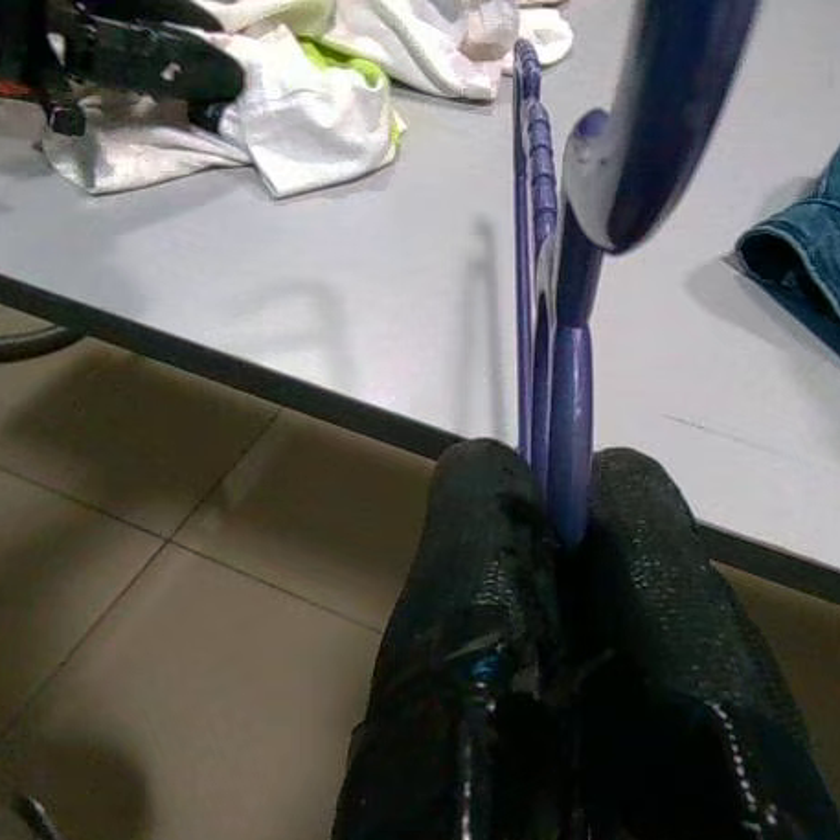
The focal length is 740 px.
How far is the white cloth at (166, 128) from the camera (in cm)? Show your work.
True span ≈ 15.1 cm
Endpoints: (43, 148), (388, 93)
Apparent span = sqrt((388 - 43)^2 + (148 - 93)^2) = 349 px
Depth = focal length * true span / apparent span = 740 * 15.1 / 349 = 32.0 cm
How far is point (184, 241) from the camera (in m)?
0.290
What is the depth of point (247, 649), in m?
0.861
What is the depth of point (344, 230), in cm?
30.7
